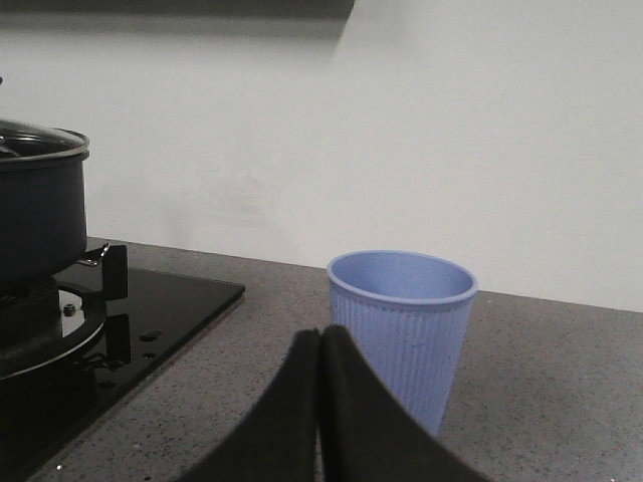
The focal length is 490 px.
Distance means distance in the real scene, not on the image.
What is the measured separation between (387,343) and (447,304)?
0.036 metres

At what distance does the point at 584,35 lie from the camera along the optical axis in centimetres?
47.6

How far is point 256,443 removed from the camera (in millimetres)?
63

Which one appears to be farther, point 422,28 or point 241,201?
point 241,201

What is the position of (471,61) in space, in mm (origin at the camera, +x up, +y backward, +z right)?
(173, -509, 150)

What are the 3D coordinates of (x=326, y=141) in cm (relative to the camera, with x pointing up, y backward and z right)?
(10.3, -56.7, 0.1)

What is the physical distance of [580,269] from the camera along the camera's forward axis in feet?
1.735

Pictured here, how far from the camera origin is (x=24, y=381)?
0.329m

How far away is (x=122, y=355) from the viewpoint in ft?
1.201

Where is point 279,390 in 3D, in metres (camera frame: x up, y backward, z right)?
(-0.025, -0.077, -0.007)

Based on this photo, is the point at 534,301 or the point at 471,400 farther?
the point at 534,301

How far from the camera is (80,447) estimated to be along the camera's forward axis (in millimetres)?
281

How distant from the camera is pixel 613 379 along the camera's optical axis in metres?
0.385

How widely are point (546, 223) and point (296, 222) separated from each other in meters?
0.279

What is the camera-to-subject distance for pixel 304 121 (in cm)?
56.8

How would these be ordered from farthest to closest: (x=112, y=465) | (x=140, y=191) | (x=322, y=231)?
(x=140, y=191) > (x=322, y=231) > (x=112, y=465)

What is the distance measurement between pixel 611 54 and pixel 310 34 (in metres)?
0.302

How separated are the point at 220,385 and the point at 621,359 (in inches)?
13.00

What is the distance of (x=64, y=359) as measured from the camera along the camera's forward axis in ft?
1.167

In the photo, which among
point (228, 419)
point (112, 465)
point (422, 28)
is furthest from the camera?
point (422, 28)

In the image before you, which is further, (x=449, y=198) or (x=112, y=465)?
(x=449, y=198)

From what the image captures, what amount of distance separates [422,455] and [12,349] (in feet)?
1.227

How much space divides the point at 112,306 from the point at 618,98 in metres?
0.518
